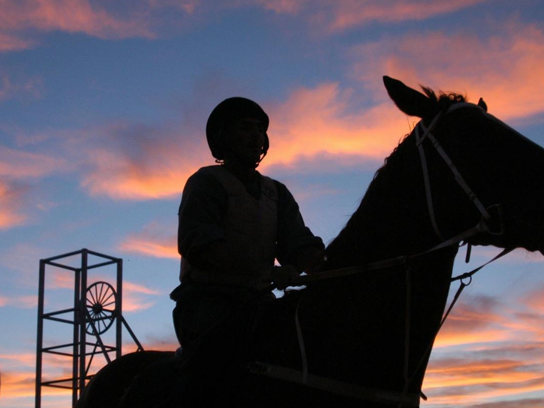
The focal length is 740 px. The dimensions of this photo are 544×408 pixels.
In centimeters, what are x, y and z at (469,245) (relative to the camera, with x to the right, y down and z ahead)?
(90, 19, 332)

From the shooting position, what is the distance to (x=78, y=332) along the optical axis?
1794 centimetres

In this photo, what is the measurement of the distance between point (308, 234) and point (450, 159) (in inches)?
61.0

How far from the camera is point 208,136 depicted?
500 cm

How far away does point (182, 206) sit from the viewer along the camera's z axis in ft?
14.2

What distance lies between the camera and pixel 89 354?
18.0m

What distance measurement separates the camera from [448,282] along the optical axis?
3.35 m

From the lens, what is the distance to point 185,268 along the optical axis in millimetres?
4345

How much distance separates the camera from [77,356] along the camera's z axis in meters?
17.8

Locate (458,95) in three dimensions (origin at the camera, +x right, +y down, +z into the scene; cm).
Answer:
(95, -55, 372)

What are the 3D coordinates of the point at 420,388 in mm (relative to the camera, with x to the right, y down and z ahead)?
(695, 863, 3423)

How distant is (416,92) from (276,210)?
1.38 m

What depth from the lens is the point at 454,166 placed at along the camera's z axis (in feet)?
11.0

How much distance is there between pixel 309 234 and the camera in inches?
188
